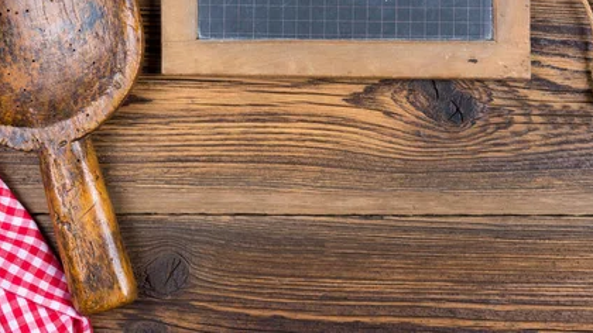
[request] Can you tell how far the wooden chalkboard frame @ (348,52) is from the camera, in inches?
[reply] Around 34.1 inches.
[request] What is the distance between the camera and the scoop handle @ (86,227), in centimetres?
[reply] 84.2 centimetres from the camera.
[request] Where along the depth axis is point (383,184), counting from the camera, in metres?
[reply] Somewhere near 0.882 metres.
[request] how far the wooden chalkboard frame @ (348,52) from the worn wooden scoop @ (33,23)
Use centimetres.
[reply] Approximately 21.4 centimetres.
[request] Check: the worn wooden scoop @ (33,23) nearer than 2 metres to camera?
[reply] yes
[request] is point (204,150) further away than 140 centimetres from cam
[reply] no
